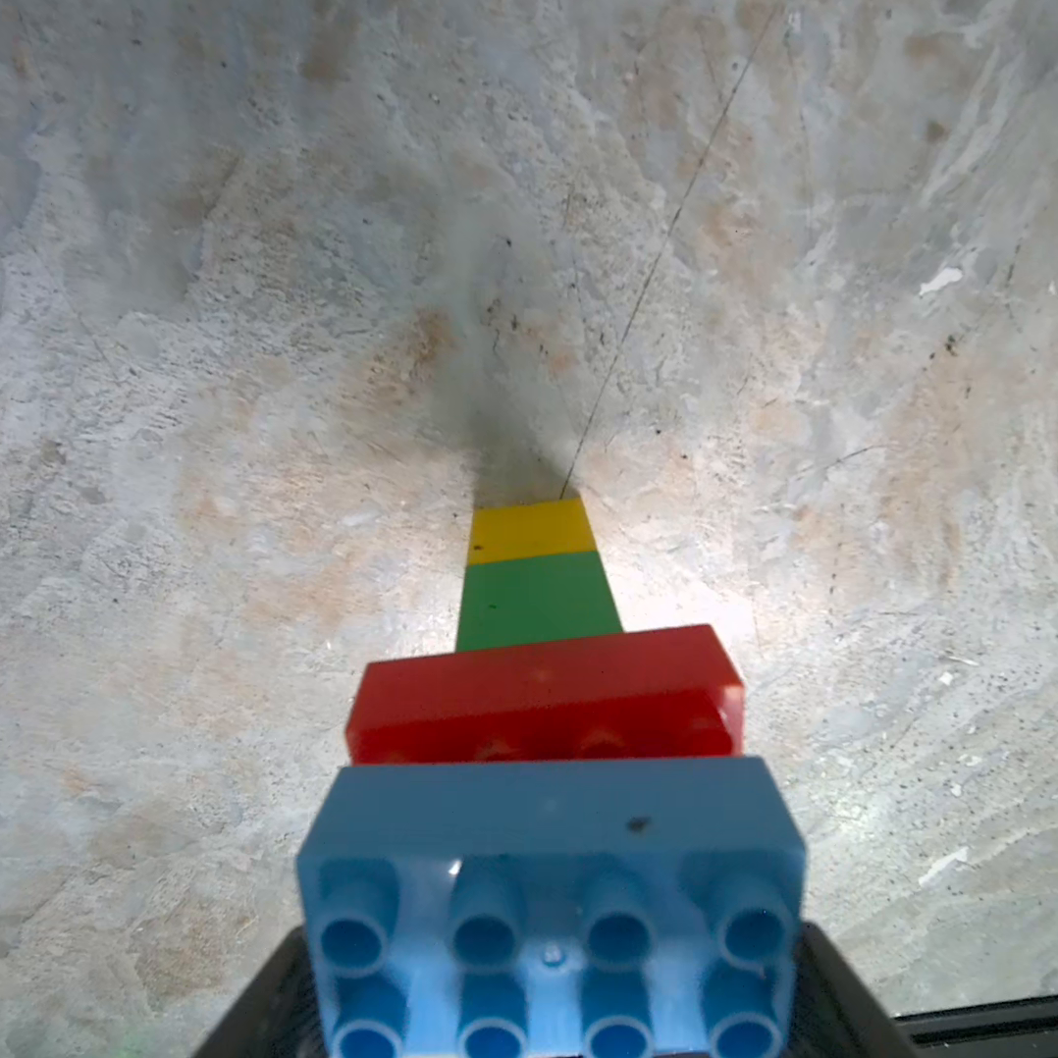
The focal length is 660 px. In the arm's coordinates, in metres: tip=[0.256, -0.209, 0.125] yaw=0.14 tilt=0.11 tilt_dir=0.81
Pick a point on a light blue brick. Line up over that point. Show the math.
Light blue brick: pixel (554, 863)
Going straight down, the gripper lands at: (556, 950)
Offset right in the image ≈ -0.001 m
Offset up in the image ≈ 0.022 m
Image right, in the arm's axes = (cos(yaw), sin(yaw)) = (cos(0.14), sin(0.14)) = (0.990, 0.140)
Image up, in the arm's axes = (-sin(yaw), cos(yaw)) = (-0.140, 0.990)
Move = offset right × image right + offset up × image up = -0.001 × (0.990, 0.140) + 0.022 × (-0.140, 0.990) = (-0.004, 0.022) m
New position = tip + move = (0.256, -0.209) + (-0.004, 0.022) = (0.252, -0.187) m
Length of the move = √((-0.004)² + 0.022²) = 0.022 m
Already lined up (within 0.02 m)? 0.022 ≥ 0.02, so no
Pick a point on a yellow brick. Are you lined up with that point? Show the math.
Yellow brick: pixel (532, 532)
Going straight down, the gripper lands at: (556, 950)
Offset right in the image ≈ 0.002 m
Offset up in the image ≈ 0.026 m
Image right, in the arm's axes = (cos(yaw), sin(yaw)) = (cos(0.14), sin(0.14)) = (0.990, 0.140)
Image up, in the arm's axes = (-sin(yaw), cos(yaw)) = (-0.140, 0.990)
Move = offset right × image right + offset up × image up = 0.002 × (0.990, 0.140) + 0.026 × (-0.140, 0.990) = (-0.002, 0.026) m
New position = tip + move = (0.256, -0.209) + (-0.002, 0.026) = (0.254, -0.183) m
Length of the move = √((-0.002)² + 0.026²) = 0.026 m
Lined up (within 0.02 m)? 0.026 ≥ 0.02, so no
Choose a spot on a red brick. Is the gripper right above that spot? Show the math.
Red brick: pixel (543, 694)
Going straight down, the gripper lands at: (556, 950)
Offset right in the image ≈ 0.001 m
Offset up in the image ≈ 0.025 m
Image right, in the arm's axes = (cos(yaw), sin(yaw)) = (cos(0.14), sin(0.14)) = (0.990, 0.140)
Image up, in the arm's axes = (-sin(yaw), cos(yaw)) = (-0.140, 0.990)
Move = offset right × image right + offset up × image up = 0.001 × (0.990, 0.140) + 0.025 × (-0.140, 0.990) = (-0.003, 0.025) m
New position = tip + move = (0.256, -0.209) + (-0.003, 0.025) = (0.253, -0.184) m
Length of the move = √((-0.003)² + 0.025²) = 0.025 m
Lined up (within 0.02 m)? 0.025 ≥ 0.02, so no
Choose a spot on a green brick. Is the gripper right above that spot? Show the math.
Green brick: pixel (536, 602)
Going straight down, the gripper lands at: (556, 950)
Offset right in the image ≈ 0.001 m
Offset up in the image ≈ 0.022 m
Image right, in the arm's axes = (cos(yaw), sin(yaw)) = (cos(0.14), sin(0.14)) = (0.990, 0.140)
Image up, in the arm's axes = (-sin(yaw), cos(yaw)) = (-0.140, 0.990)
Move = offset right × image right + offset up × image up = 0.001 × (0.990, 0.140) + 0.022 × (-0.140, 0.990) = (-0.002, 0.022) m
New position = tip + move = (0.256, -0.209) + (-0.002, 0.022) = (0.254, -0.187) m
Length of the move = √((-0.002)² + 0.022²) = 0.022 m
Lined up (within 0.02 m)? 0.022 ≥ 0.02, so no
